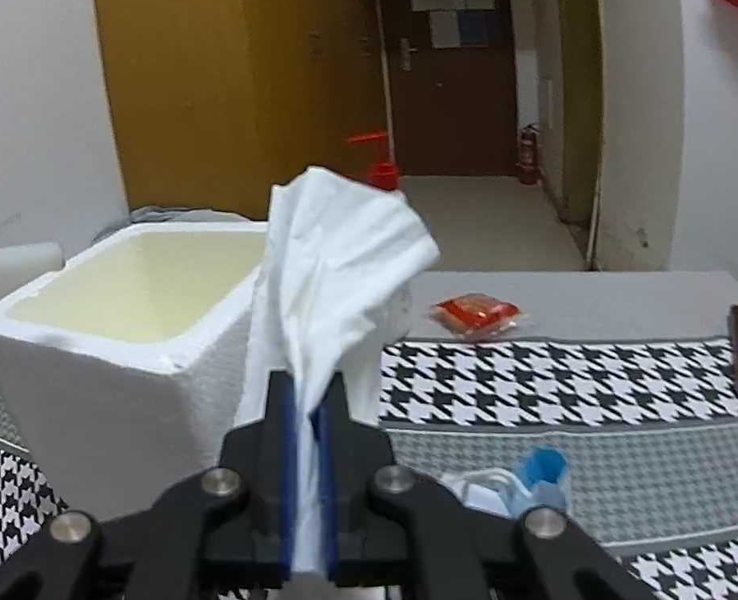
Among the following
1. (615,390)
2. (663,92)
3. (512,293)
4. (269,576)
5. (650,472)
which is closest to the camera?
(269,576)

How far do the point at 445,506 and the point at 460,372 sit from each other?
1.215ft

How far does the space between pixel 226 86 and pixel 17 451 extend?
4.368 feet

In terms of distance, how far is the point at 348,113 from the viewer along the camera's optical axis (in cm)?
251.6

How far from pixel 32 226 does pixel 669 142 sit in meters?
1.922

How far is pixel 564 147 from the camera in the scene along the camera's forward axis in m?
2.636

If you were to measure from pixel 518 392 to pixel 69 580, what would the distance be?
39.5 centimetres

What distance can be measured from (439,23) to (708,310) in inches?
140.78

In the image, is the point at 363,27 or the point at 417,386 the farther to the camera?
the point at 363,27

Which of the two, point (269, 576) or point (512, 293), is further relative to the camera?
point (512, 293)

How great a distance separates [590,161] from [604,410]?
2.577 metres

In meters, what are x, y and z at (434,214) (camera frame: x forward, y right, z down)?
(3.098, 0.426, -0.538)

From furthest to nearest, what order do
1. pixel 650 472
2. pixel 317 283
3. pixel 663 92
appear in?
1. pixel 663 92
2. pixel 650 472
3. pixel 317 283

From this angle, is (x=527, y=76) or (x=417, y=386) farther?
(x=527, y=76)

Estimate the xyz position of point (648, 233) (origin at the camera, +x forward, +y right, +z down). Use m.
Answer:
(1.462, 0.956, -0.202)

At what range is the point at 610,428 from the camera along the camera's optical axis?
0.351 m

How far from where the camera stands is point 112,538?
0.208 feet

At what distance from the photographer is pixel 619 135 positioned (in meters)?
1.682

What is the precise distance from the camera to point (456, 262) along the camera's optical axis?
2442 mm

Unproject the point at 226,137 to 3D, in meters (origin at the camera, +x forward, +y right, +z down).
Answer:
(1.473, -0.453, -0.524)

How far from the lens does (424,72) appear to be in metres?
3.554

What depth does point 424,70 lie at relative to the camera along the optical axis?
354.6 cm

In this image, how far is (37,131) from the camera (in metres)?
1.166
